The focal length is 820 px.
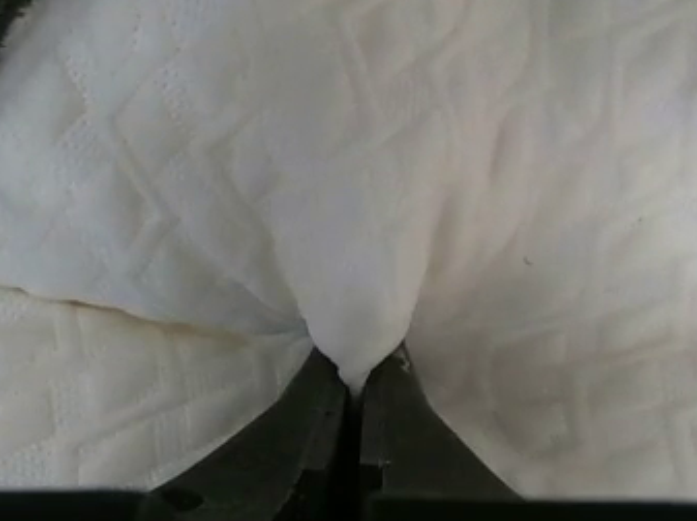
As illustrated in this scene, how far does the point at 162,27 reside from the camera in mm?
131

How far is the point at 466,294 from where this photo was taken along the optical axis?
14.0cm

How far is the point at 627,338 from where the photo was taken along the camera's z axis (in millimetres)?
138

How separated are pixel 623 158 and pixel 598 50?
0.019m

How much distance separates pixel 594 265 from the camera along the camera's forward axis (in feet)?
0.451

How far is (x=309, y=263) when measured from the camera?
132 millimetres

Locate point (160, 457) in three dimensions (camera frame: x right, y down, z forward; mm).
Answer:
(-31, 33, 136)

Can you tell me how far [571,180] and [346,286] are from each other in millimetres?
43

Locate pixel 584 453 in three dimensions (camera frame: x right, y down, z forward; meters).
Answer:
(0.040, 0.033, 0.137)

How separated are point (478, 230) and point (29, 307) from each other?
7.9 centimetres

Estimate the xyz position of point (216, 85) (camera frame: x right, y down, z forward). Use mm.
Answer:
(-21, -28, 131)

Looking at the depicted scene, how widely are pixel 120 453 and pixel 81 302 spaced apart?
0.028 m

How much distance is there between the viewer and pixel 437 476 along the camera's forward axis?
0.082 meters

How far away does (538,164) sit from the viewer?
0.448 feet

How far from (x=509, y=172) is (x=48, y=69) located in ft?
0.258

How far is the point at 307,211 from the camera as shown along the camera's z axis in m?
0.131

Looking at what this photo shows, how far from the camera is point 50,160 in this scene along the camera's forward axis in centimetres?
13.6

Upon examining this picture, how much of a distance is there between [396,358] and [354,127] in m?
0.037
